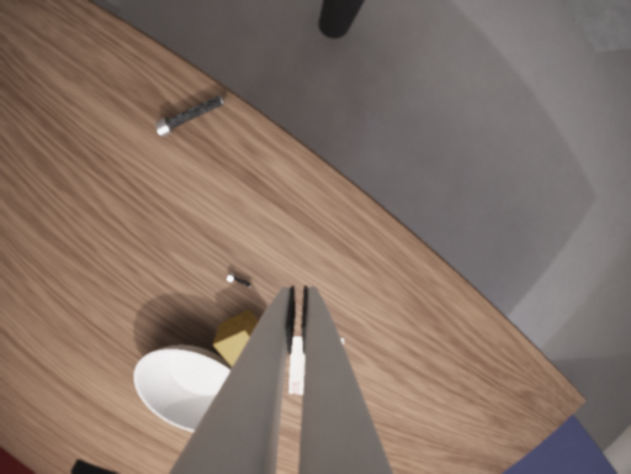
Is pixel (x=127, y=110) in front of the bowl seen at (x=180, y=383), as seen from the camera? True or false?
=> true
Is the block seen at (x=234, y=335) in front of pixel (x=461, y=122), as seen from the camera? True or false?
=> true
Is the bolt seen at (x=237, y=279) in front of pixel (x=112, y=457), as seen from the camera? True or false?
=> true
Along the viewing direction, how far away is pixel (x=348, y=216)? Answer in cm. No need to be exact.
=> 28 cm
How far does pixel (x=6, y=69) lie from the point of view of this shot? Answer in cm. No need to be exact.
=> 20 cm
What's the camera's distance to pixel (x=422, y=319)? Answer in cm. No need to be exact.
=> 32 cm
